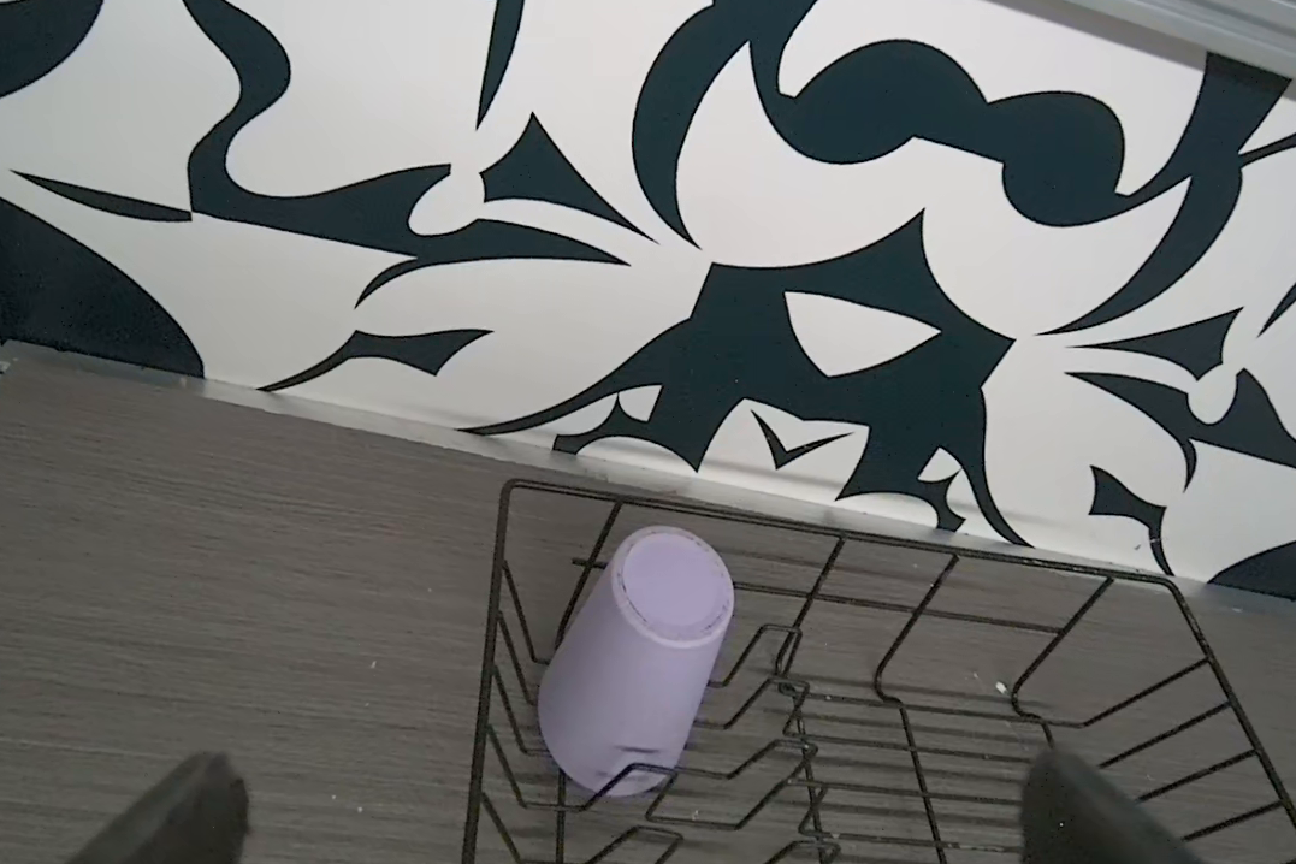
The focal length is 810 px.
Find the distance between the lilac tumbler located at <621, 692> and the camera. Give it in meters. I'd estimate 0.376 meters.
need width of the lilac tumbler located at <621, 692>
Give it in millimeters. Around 73 millimeters, I'd say.
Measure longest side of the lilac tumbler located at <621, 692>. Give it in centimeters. Somewhere around 14.2 centimeters.
